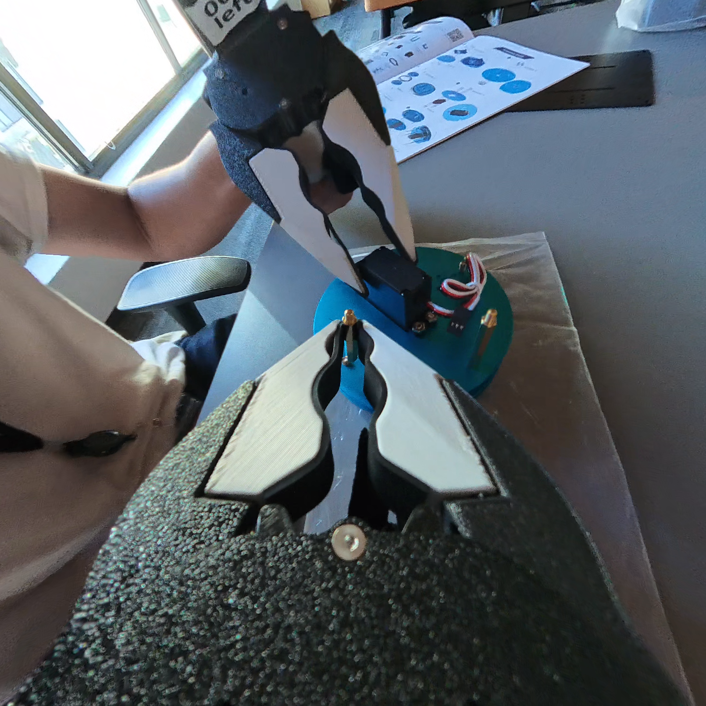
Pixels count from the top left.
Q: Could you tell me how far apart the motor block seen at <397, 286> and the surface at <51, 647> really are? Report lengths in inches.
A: 17
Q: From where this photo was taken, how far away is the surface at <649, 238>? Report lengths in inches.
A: 9
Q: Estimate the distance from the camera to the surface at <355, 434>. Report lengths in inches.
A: 8
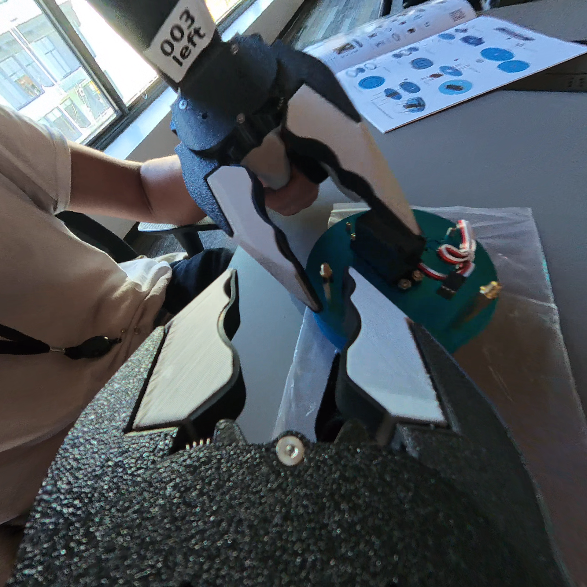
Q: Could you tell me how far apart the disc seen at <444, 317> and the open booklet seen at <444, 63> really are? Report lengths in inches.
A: 17
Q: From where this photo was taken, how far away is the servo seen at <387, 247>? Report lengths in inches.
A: 6
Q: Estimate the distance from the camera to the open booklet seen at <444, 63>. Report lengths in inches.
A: 14
